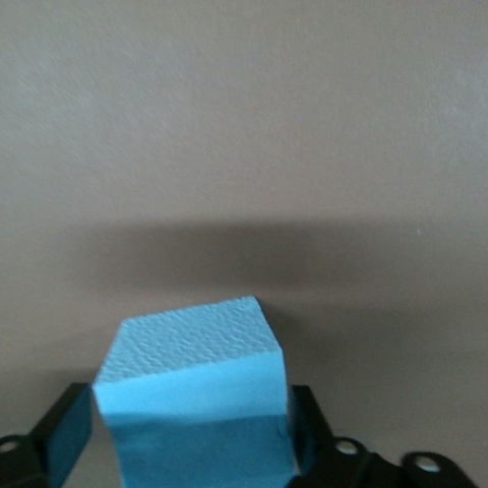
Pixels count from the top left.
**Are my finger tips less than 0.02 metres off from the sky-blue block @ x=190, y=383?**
No.

